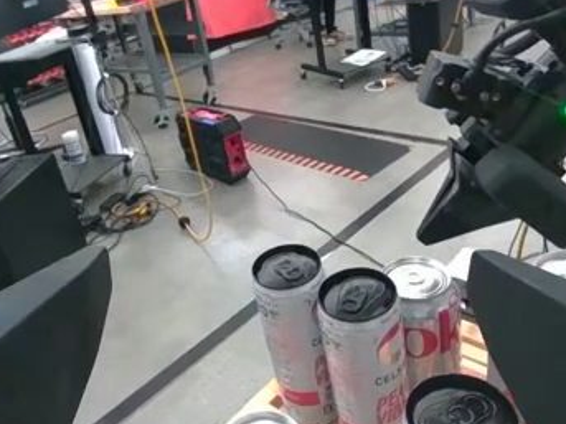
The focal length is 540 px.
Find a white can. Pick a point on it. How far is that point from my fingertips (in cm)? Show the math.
Where the fingertips would meet: pixel (291, 271), depth ≈ 11.0 cm
White can: pixel (360, 319), depth ≈ 34.7 cm
Ahead = object depth − fingertip depth = 34.7 − 11.0 = 23.7 cm
Right of the fingertips ≈ 6.7 cm
Down from the fingertips ≈ 7.3 cm
Total distance = √(ahead² + right² + down²) = √(23.7² + 6.7² + 7.3²) = 25.7 cm
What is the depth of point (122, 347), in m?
2.130
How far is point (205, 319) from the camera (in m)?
2.188
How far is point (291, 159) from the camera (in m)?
3.368
